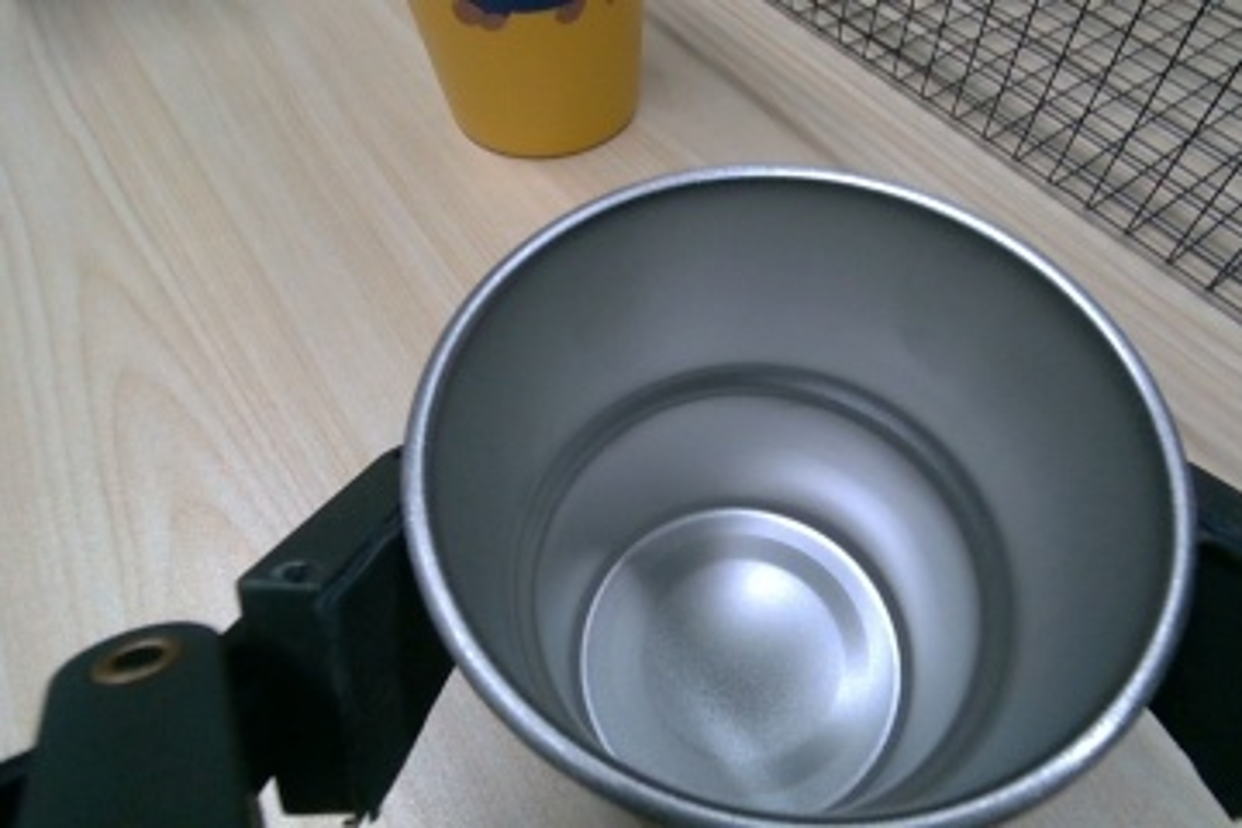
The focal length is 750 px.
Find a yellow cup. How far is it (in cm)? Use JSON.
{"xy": [533, 67], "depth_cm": 19.8}
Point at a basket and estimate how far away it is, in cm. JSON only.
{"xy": [1178, 139], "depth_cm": 24.0}
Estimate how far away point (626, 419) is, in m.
0.106
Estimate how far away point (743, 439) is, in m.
0.118
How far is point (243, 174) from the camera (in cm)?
21.9
